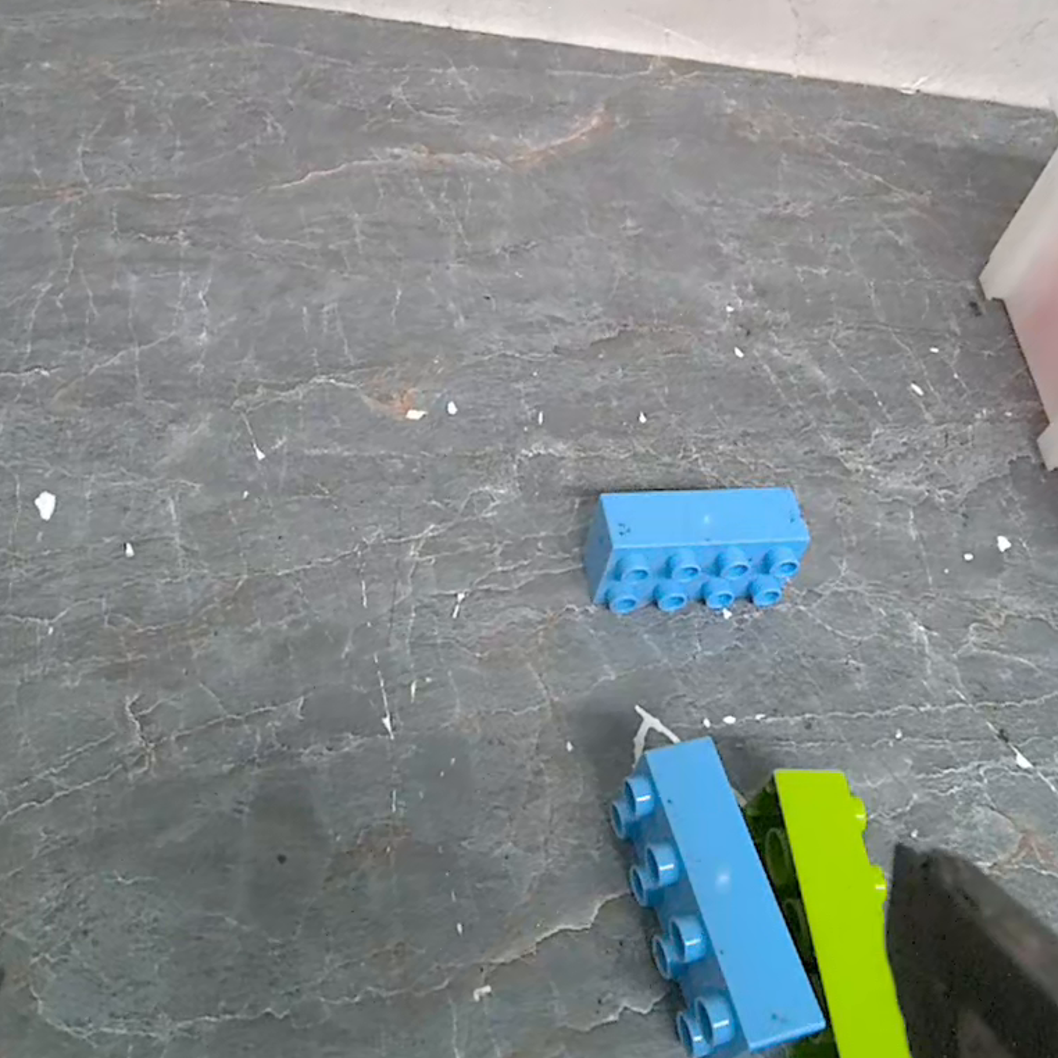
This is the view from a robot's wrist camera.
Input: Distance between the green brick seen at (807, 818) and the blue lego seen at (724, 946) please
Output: 39 millimeters
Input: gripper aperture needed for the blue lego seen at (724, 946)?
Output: 29 millimeters
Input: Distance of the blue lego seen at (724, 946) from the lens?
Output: 215 millimeters
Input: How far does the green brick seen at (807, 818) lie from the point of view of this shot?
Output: 235 millimeters
